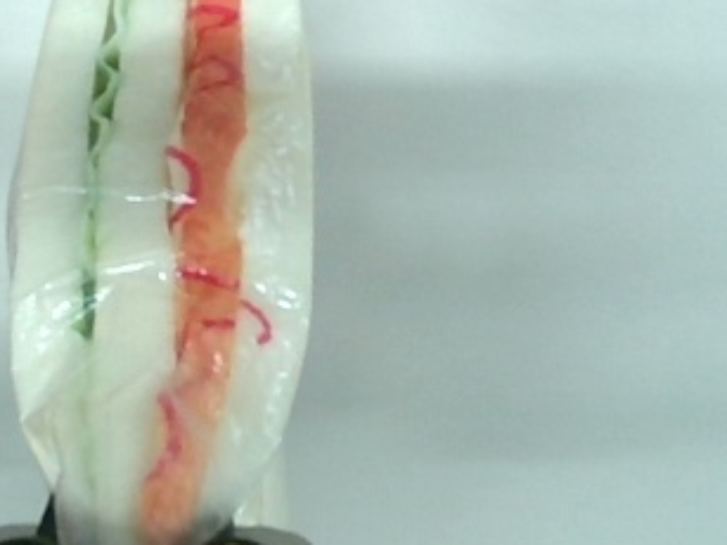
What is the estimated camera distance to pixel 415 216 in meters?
0.298

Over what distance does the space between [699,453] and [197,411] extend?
271 millimetres

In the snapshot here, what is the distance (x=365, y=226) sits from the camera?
296 millimetres

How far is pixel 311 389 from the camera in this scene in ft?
1.023

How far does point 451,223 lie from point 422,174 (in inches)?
0.77

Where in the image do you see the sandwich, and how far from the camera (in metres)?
[171,252], 0.125 metres

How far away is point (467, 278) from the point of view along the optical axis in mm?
309

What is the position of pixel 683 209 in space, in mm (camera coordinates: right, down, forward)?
(102, -21, 316)

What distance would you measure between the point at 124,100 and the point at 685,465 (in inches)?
11.00

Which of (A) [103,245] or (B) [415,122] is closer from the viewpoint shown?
(A) [103,245]

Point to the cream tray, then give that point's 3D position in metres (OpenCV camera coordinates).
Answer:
[597, 276], at (0.076, 0.000, 0.318)

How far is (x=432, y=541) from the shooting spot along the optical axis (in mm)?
342

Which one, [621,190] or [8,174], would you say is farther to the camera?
[621,190]

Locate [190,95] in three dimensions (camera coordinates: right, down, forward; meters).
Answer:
(-0.026, -0.026, 0.135)

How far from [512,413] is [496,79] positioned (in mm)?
116

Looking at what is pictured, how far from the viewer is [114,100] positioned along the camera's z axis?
5.24 inches

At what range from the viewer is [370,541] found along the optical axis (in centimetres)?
33.7

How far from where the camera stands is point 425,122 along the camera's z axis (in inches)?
11.32

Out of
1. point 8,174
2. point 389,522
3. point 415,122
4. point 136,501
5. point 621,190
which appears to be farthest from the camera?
point 389,522
